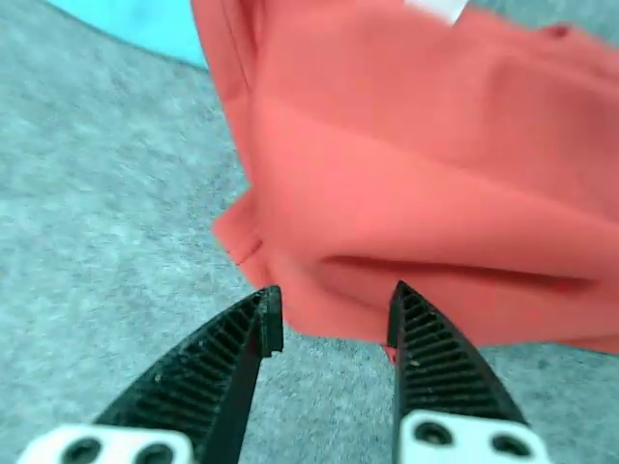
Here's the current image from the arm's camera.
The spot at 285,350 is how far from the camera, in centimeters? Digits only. 18.8
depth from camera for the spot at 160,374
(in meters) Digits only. 0.092
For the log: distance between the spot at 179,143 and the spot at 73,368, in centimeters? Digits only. 11.3
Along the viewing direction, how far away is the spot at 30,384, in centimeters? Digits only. 20.0
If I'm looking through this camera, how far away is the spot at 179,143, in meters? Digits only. 0.178
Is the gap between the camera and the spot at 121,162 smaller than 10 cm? No.
